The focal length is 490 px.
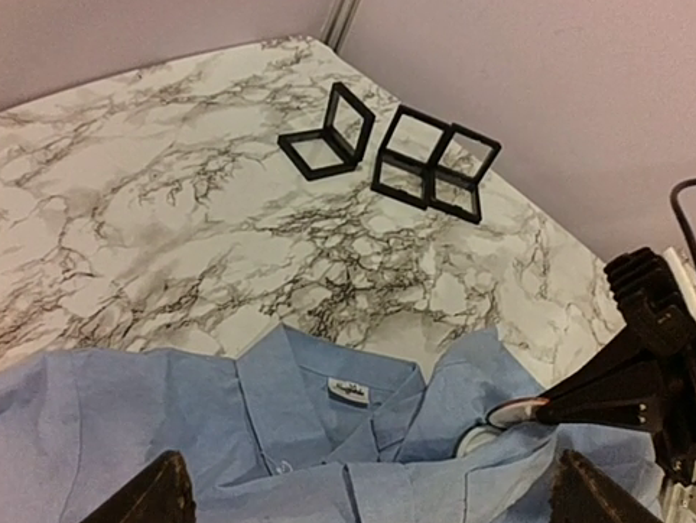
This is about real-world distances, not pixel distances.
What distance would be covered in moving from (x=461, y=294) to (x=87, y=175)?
15.25 inches

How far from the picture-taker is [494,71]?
0.678 metres

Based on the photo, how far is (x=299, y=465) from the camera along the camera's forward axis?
1.026 feet

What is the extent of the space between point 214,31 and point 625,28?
560mm

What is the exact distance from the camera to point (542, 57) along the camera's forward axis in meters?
0.625

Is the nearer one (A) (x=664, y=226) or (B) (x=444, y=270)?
(B) (x=444, y=270)

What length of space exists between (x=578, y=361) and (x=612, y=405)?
0.274 m

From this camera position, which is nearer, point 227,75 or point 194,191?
point 194,191

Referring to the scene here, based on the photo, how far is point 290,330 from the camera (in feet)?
1.271

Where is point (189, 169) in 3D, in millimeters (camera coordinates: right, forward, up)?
(-159, 472, 90)

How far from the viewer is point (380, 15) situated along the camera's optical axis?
75.1 cm

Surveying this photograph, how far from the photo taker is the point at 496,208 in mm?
614

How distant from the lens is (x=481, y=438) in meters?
0.272

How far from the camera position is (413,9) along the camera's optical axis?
0.710m

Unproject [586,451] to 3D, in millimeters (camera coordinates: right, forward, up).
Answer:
(206, 376, -169)

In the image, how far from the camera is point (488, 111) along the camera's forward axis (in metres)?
0.715

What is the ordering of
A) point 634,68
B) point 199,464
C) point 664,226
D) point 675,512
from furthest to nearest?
point 664,226, point 634,68, point 675,512, point 199,464

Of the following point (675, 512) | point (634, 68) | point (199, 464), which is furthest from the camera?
point (634, 68)

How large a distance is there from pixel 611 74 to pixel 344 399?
1.806 ft

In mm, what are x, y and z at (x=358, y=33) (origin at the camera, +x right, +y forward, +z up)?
(16, 794, 394)

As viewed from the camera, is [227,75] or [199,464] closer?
[199,464]

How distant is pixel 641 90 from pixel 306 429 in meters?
0.593

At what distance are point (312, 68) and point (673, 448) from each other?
656 mm
